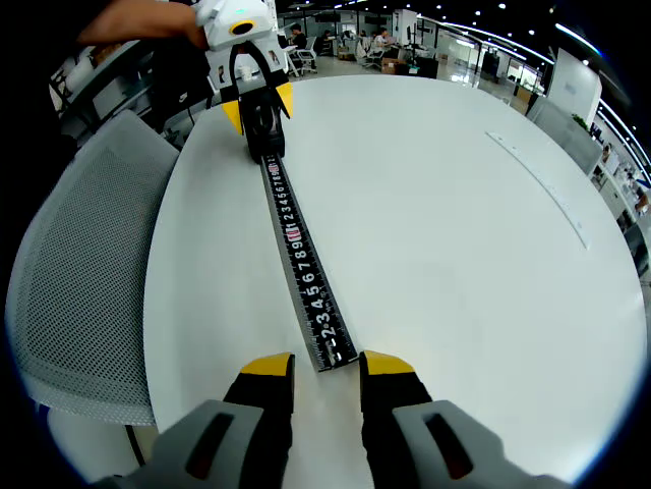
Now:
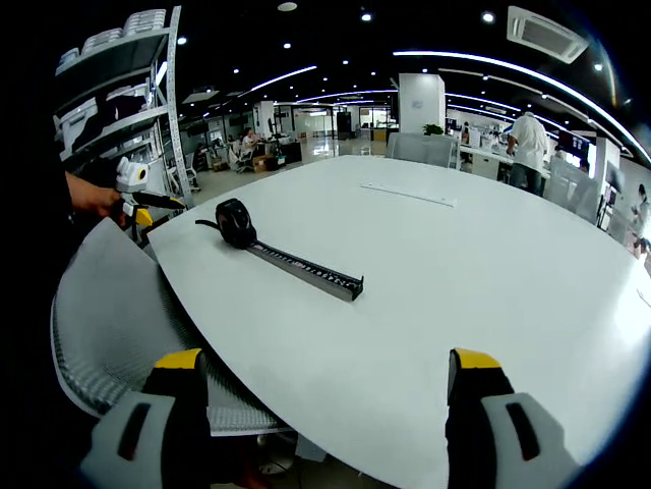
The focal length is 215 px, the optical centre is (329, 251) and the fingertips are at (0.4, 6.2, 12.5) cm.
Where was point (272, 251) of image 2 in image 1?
[282, 185]
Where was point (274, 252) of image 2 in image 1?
[283, 188]
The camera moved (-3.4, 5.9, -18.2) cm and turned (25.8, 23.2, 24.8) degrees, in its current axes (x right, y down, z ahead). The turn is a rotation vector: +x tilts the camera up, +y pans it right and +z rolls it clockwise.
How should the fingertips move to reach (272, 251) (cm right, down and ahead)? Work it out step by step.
Match in image 1: (282, 185)
Lens distortion: small
With the camera's turn undone = (282, 185) rotated by (-25.8, -23.2, -24.8) degrees = (171, 332)
Disparity in x = 171 − 272 = -101 px
Pixels from centre = 171 − 329 = -158 px
Depth = (focal length × move right − pixels from centre × move ahead) / disparity = (215 × (-3.4) − (-158) × (-18.2)) / (-101) = (-731 − 2875.6) / (-101) = -3606.6 / (-101) = 35.7 cm
Right of the camera ≈ -9.8 cm
Down from the camera ≈ -0.1 cm
Offset = (right, down, depth) − fingertips = (-9.8, -0.1, 35.7) − (0.4, 6.2, 12.5) = (-10.2, -6.3, 23.2) cm
Would closing now pinch that exact spot? no
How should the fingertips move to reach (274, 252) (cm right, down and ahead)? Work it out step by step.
Match in image 1: (283, 188)
Lens distortion: small
With the camera's turn undone = (283, 188) rotated by (-25.8, -23.2, -24.8) degrees = (173, 335)
Disparity in x = 173 − 274 = -101 px
Pixels from centre = 173 − 329 = -156 px
Depth = (focal length × move right − pixels from centre × move ahead) / disparity = (215 × (-3.4) − (-156) × (-18.2)) / (-101) = (-731 − 2839.2) / (-101) = -3570.2 / (-101) = 35.3 cm
Right of the camera ≈ -9.3 cm
Down from the camera ≈ 0.0 cm
Offset = (right, down, depth) − fingertips = (-9.3, 0.0, 35.3) − (0.4, 6.2, 12.5) = (-9.7, -6.2, 22.8) cm
Would closing now pinch that exact spot? no
